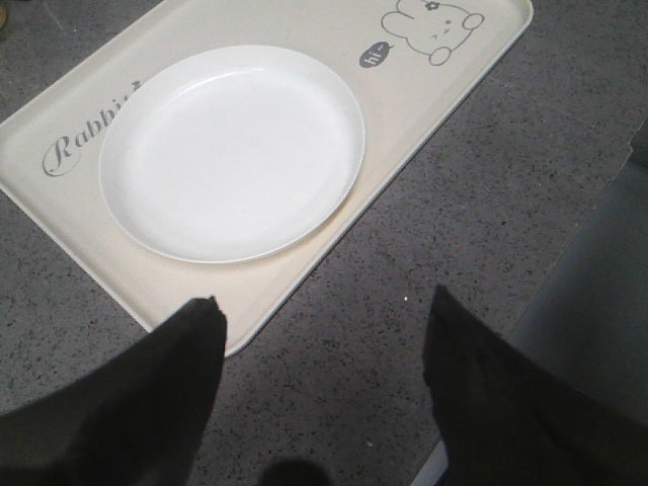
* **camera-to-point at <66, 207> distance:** 35.3 centimeters.
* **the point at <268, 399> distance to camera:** 27.8 centimeters.
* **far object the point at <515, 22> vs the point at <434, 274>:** The point at <515, 22>.
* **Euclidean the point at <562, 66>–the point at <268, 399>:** 31.5 centimeters.
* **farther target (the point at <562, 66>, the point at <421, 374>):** The point at <562, 66>.
